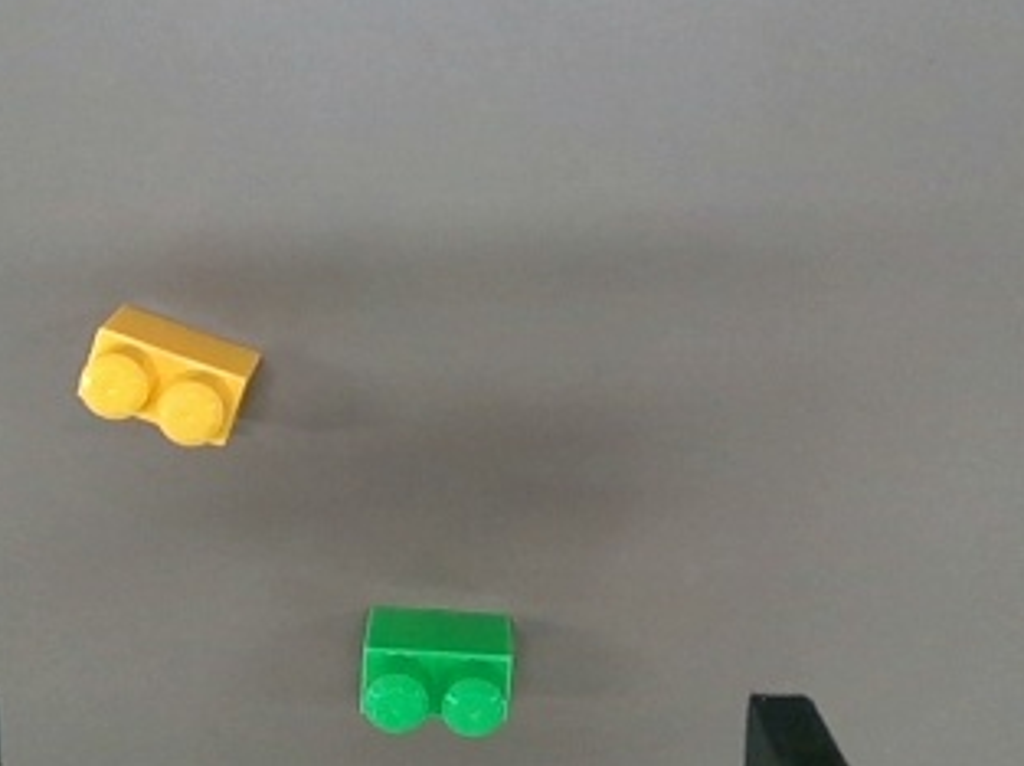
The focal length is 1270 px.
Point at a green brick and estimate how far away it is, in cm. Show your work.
Pixel: (430, 662)
Edge pixels: (365, 668), (512, 677)
Span in the image = sqrt((512 - 365)**2 + (677 - 668)**2) = 147 px
Real span ~ 6.1 cm
Distance from the camera = focal length * real span / span in the image = 1270 * 6.1 / 147 = 52.7 cm
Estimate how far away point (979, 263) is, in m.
0.536
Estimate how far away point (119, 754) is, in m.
0.577
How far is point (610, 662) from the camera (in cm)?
57.1
